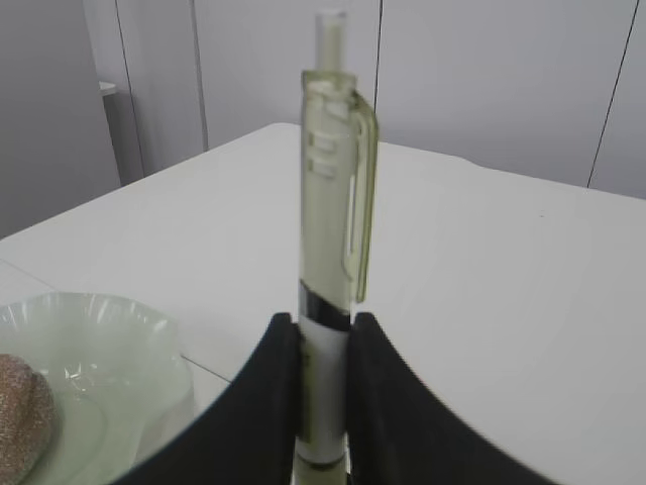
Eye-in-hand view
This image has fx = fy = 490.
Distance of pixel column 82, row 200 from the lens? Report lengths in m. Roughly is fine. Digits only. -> 1.33
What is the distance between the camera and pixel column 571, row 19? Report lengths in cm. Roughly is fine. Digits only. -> 75
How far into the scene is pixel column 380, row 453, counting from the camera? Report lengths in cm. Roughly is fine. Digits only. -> 7
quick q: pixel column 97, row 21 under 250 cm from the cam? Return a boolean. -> True
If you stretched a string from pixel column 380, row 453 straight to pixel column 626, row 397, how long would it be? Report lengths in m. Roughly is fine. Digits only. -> 0.42
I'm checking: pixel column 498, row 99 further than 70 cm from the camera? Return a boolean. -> True
